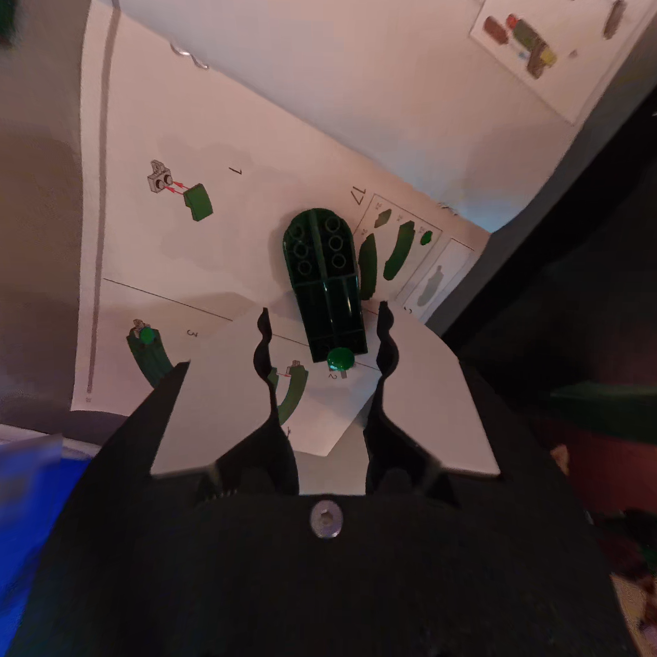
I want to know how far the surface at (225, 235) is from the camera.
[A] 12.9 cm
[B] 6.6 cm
A
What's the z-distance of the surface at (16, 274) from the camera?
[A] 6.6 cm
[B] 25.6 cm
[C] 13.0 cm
C
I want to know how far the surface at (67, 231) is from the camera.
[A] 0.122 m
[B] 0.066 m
A
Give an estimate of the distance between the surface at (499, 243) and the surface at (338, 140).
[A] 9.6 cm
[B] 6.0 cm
A
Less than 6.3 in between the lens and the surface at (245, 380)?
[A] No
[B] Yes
B
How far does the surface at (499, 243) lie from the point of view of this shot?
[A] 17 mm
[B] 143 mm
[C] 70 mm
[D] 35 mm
B
